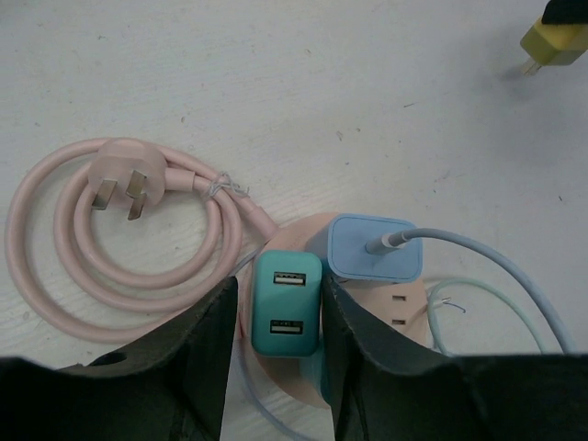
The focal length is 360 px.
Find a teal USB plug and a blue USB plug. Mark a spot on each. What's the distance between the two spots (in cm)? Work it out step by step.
Teal USB plug: pixel (287, 303), depth ≈ 13.6 cm
Blue USB plug: pixel (375, 248), depth ≈ 14.4 cm
Gap across the image ≈ 4.1 cm
Depth gap = 14.4 - 13.6 = 0.8 cm
Distance = √(gap across the image² + depth gap²) = √(4.1² + 0.8²) = 4.2 cm
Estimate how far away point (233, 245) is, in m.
0.20
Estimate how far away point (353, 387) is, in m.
0.07
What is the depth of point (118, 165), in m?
0.17
